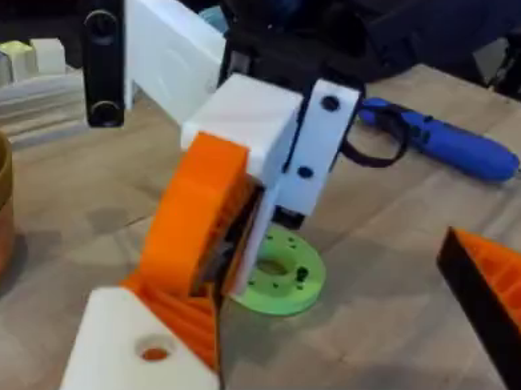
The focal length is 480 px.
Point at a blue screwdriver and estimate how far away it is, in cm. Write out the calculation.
Position in the image: (461, 148)
Endpoints: (436, 158), (449, 123)
Size in pixels = √((449 − 436)² + (158 − 123)²) = 37 px
Real size ≈ 4.5 cm
Depth = focal length × real size ÷ size in pixels = 480 × 4.5 ÷ 37 = 58.4 cm
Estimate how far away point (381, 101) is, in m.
0.655
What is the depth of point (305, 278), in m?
0.386
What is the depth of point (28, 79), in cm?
51.9
